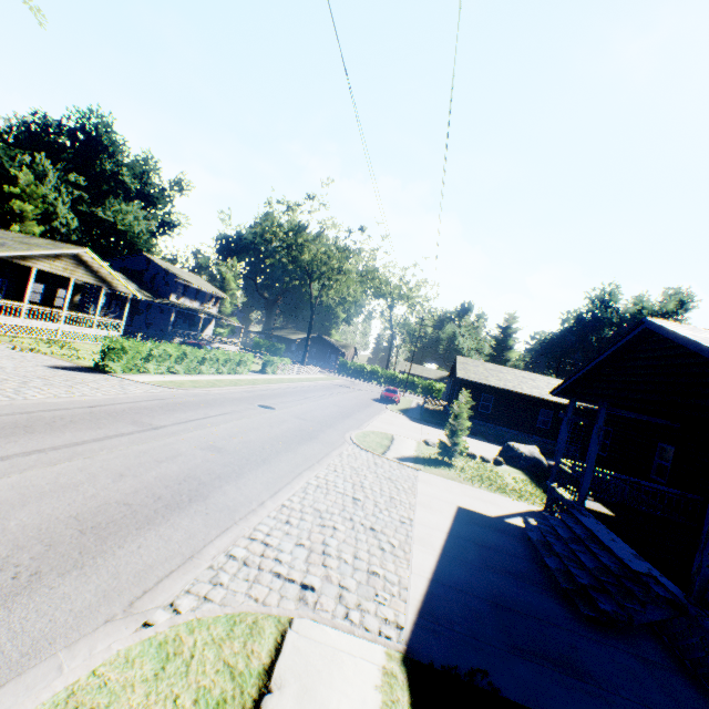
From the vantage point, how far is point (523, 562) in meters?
8.89

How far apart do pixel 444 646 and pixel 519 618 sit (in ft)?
6.77

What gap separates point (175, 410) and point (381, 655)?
12.6 m

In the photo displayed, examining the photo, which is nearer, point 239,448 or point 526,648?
point 526,648

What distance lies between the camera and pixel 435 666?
5.01m

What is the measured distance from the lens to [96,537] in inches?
231

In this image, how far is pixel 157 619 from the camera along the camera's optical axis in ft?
15.1

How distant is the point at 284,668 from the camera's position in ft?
14.1

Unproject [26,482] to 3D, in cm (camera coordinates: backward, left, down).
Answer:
(-693, 642, 250)

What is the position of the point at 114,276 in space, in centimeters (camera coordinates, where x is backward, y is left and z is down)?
(-2761, 1868, -608)

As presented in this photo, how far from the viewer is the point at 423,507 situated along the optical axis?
10.8 meters

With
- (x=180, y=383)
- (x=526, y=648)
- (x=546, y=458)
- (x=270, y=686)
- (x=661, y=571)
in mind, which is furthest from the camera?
(x=546, y=458)

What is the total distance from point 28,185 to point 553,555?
59.4m

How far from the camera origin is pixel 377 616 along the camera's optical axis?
18.6 ft

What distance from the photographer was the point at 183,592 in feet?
17.0

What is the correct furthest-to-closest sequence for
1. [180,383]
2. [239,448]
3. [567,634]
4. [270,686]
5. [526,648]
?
[180,383], [239,448], [567,634], [526,648], [270,686]

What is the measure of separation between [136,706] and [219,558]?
2597mm

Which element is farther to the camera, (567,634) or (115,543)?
(567,634)

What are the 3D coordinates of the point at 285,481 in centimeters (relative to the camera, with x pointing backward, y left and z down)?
(-1015, 198, 363)

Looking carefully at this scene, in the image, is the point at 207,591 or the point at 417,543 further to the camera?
the point at 417,543

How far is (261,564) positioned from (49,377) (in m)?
14.4

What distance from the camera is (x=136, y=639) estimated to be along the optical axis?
13.7 ft

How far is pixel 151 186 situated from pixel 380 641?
75170 millimetres
